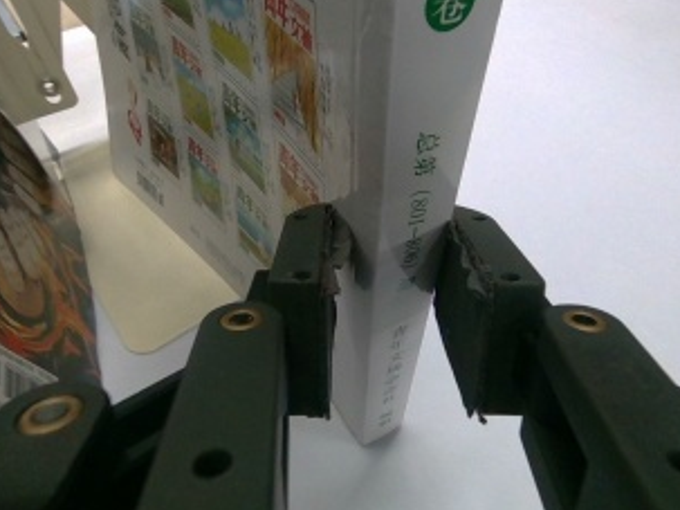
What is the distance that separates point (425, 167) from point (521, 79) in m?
0.260

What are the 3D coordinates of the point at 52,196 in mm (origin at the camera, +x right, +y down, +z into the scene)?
(-120, -24, 205)

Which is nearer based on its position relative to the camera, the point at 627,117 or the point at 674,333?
the point at 674,333

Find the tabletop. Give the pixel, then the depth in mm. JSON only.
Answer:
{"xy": [663, 153], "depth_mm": 261}

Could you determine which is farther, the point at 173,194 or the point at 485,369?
the point at 173,194

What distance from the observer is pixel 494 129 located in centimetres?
27.5

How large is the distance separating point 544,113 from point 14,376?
0.929ft

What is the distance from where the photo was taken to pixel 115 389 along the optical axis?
0.181m

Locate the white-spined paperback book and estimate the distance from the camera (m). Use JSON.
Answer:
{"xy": [407, 176], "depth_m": 0.086}

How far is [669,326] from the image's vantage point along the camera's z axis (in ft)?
0.637

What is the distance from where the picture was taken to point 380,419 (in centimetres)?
15.5

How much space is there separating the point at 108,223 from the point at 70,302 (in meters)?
0.060

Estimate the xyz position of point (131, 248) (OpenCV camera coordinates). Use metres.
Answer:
(-0.094, -0.003, 0.221)

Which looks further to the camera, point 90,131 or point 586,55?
point 586,55

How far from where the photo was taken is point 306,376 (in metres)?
0.083

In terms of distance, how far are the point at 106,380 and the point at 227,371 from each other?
5.67 inches

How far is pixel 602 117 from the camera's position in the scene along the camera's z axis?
0.281 m

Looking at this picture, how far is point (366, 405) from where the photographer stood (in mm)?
139

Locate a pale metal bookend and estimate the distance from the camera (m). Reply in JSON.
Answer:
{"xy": [14, 52], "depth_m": 0.223}

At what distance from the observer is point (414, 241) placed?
0.322ft
